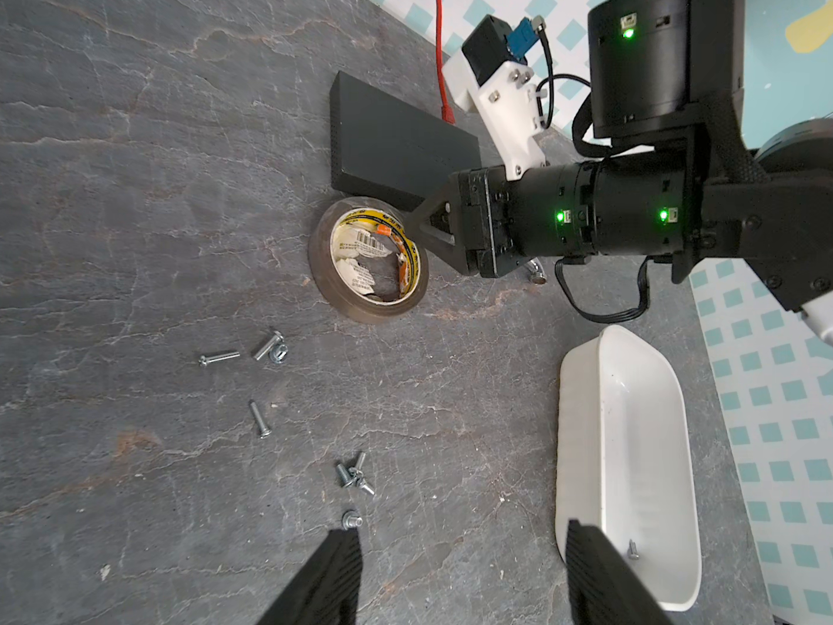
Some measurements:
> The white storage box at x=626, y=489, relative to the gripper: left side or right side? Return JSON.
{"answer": "right"}
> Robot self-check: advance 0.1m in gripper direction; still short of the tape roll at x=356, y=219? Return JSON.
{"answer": true}
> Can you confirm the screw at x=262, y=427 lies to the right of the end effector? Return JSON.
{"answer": false}
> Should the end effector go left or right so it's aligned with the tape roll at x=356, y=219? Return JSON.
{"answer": "left"}
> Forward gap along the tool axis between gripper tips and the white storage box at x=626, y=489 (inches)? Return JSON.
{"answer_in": 10.5}
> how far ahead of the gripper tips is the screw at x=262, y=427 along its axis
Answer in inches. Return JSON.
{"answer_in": 5.4}
